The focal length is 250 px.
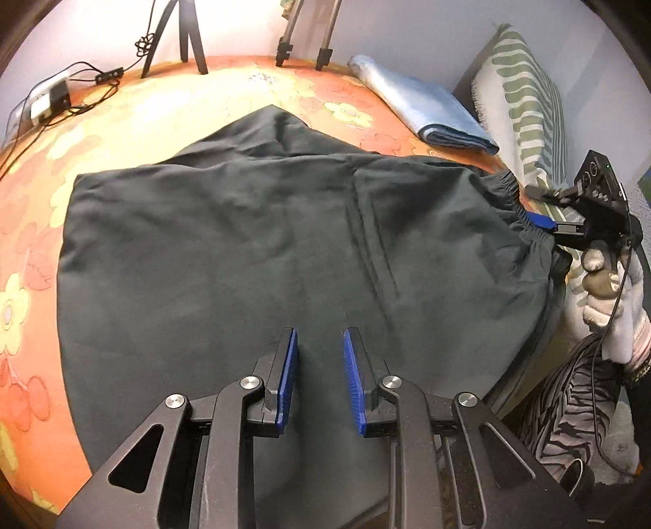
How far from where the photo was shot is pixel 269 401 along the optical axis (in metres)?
0.07

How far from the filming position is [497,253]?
190mm

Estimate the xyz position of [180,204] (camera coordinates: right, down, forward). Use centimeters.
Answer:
(-8.9, -4.2, 13.7)

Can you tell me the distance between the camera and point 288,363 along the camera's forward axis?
0.295 feet

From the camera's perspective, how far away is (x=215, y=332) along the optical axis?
0.12 metres

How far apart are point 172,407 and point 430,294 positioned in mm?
160

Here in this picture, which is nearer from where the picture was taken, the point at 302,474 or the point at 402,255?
the point at 302,474

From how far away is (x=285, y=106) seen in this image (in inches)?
10.25

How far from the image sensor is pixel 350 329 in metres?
0.12

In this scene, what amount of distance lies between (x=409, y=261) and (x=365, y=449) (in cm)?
12.4

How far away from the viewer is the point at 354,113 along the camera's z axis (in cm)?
30.0

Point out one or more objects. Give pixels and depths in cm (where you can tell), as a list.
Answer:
- orange flowered bedsheet (134, 109): 20.0 cm
- cabled adapter (49, 97)
- elastic waistband (508, 191): 23.3 cm
- folded blue cloth (427, 109): 34.0 cm
- striped pillow (525, 114)

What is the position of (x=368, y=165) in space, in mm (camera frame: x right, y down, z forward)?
(37, -82, 182)

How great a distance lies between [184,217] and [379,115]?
0.33m

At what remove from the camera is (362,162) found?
0.18m

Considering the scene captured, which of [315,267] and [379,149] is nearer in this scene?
[315,267]

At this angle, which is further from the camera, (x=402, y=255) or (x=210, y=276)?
(x=402, y=255)

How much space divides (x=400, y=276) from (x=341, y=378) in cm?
7.6
